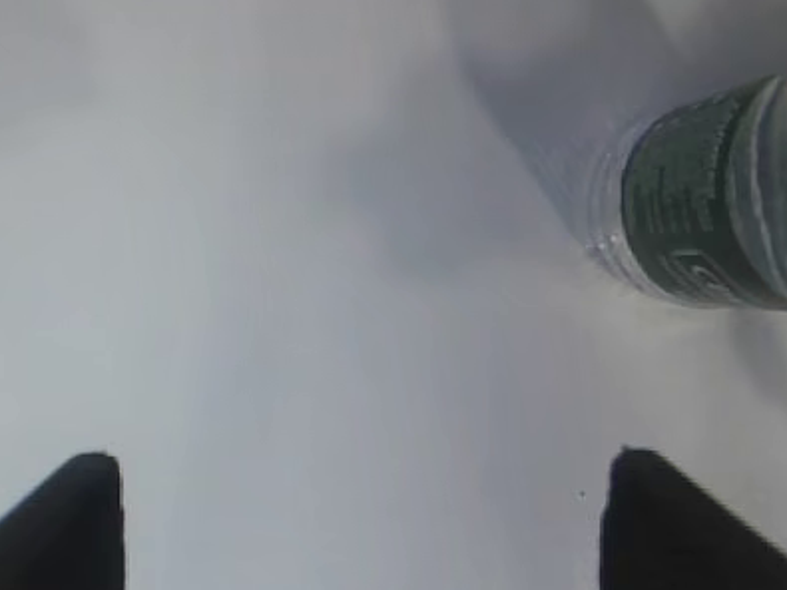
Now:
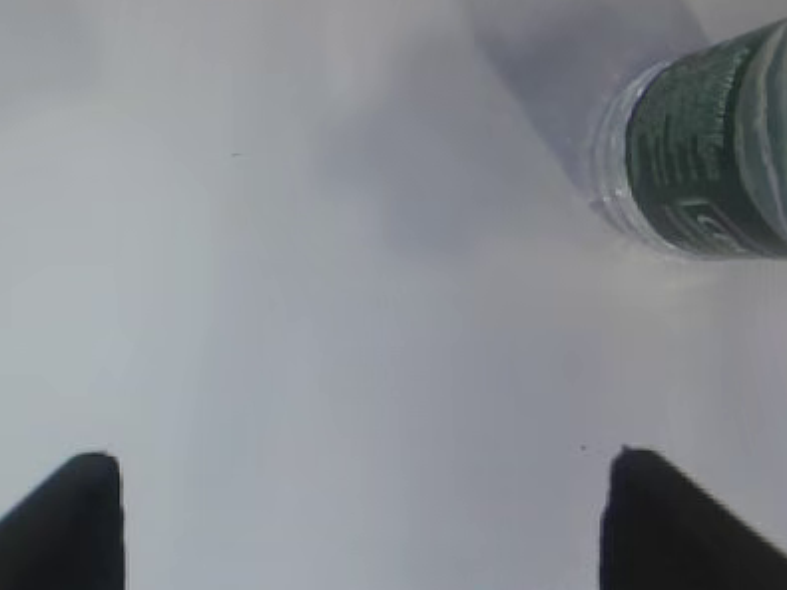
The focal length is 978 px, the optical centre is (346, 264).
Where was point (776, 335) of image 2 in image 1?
[770, 381]
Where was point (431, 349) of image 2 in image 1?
[428, 394]
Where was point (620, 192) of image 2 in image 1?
[615, 239]
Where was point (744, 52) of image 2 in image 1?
[734, 107]
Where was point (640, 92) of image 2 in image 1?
[634, 142]
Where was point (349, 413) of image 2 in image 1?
[347, 457]
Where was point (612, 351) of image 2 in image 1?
[608, 397]
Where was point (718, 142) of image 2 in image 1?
[710, 195]
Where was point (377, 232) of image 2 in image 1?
[375, 277]
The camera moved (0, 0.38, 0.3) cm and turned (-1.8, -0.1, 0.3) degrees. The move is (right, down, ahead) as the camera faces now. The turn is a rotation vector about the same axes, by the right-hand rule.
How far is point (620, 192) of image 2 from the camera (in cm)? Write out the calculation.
In image 1: (615, 239)
Lens distortion: small
Without the rotation = (615, 239) rotated by (1.8, 0.1, -0.3) degrees = (617, 207)
Shift in y = 207 - 192 = 15 px
Pixels from centre = 207 - 264 = -57 px
Depth = (focal length · move down - pixels from centre · move ahead) / shift = (978 · 0.38 - (-57) · 0.3) / 15 = (371.64 - (-17.1)) / 15 = 388.74 / 15 = 25.9 cm
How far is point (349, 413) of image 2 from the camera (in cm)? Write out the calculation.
In image 1: (347, 457)
Lens distortion: small
Without the rotation = (347, 457) rotated by (1.8, 0.1, -0.3) degrees = (350, 425)
Shift in y = 425 - 413 = 12 px
Pixels from centre = 425 - 264 = 161 px
Depth = (focal length · move down - pixels from centre · move ahead) / shift = (978 · 0.38 - 161 · 0.3) / 12 = (371.64 - 48.3) / 12 = 323.34 / 12 = 26.9 cm
